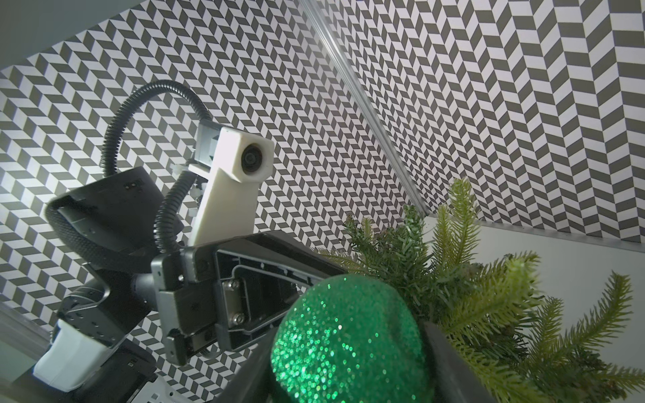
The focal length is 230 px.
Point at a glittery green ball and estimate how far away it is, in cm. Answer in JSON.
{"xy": [348, 354], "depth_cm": 6.7}
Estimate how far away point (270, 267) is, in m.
0.143
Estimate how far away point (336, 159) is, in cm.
75.9
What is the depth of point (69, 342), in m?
0.207
